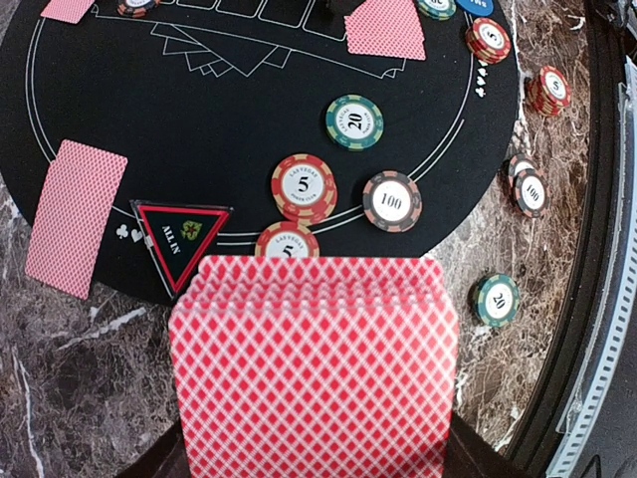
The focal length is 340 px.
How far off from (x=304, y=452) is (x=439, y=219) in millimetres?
196

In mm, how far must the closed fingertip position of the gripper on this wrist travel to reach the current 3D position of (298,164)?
158

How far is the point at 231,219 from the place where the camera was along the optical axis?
0.213m

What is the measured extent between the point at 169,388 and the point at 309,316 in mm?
190

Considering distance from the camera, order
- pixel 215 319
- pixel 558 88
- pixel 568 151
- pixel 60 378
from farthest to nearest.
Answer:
pixel 568 151 → pixel 558 88 → pixel 60 378 → pixel 215 319

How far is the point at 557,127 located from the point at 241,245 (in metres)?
0.299

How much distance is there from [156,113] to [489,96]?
0.259m

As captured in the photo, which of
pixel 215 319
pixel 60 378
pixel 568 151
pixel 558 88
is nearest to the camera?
pixel 215 319

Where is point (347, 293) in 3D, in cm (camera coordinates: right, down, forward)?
(0.8, 1.2, 7.5)

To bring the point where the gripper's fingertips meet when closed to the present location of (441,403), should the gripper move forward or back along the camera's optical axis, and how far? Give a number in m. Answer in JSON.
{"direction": "back", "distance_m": 0.024}

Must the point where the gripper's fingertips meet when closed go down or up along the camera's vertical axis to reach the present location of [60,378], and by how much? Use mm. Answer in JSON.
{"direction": "down", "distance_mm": 51}

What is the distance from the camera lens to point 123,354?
0.670ft

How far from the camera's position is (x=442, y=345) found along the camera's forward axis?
0.068 meters

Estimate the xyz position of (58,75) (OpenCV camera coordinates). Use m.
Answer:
(-0.204, -0.133, 0.201)

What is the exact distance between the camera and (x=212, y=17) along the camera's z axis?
8.54 inches

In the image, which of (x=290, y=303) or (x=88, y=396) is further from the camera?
(x=88, y=396)

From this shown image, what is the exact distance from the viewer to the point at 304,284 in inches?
3.14

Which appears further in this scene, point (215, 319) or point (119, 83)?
point (119, 83)

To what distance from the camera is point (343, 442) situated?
0.067 m

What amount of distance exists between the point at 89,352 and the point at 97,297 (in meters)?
0.042

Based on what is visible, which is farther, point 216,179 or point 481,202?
point 481,202

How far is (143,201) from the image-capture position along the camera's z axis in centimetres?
20.6

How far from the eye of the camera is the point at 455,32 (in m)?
0.239

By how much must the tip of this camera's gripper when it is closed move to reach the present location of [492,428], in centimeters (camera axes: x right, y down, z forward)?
(15.3, 10.6, 13.9)

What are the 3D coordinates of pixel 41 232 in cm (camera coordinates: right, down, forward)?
(-19.7, -0.6, 19.7)

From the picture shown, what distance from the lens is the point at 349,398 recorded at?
0.068 meters

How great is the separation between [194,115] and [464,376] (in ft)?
0.899
